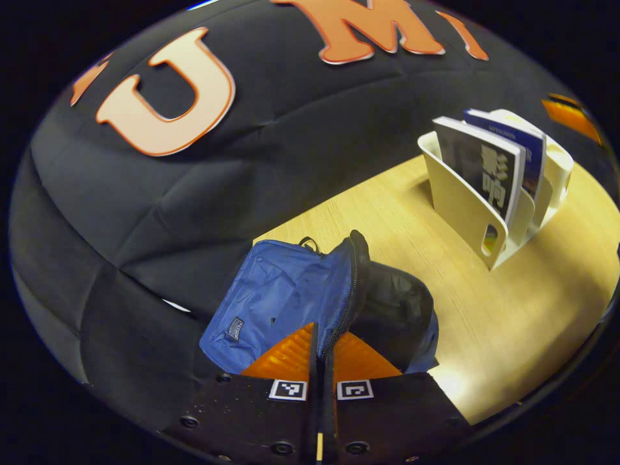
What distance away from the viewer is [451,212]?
0.351m

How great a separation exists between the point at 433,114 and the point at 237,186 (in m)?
0.628

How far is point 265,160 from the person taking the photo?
0.474m

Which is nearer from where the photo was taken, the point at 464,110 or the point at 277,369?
the point at 277,369

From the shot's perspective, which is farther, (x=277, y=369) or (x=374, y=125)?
(x=374, y=125)

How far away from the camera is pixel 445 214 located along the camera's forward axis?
387mm

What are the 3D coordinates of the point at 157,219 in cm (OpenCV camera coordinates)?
(-43.3, -4.4, 47.1)

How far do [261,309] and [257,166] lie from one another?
37.5 cm

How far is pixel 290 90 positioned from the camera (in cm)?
32.6

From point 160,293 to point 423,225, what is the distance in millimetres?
869

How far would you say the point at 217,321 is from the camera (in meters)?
0.355

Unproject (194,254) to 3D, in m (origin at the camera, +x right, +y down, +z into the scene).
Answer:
(-0.389, 0.082, 0.615)

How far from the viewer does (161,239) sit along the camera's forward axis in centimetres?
51.3

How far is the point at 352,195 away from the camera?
2.018ft

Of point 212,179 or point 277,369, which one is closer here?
point 277,369

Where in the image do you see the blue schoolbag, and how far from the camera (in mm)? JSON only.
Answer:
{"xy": [278, 290], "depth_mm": 354}

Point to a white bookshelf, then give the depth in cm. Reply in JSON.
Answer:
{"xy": [465, 214], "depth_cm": 29.1}

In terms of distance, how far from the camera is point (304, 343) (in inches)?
4.10

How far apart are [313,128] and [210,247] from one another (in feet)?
1.716

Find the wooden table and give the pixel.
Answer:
(517, 309)
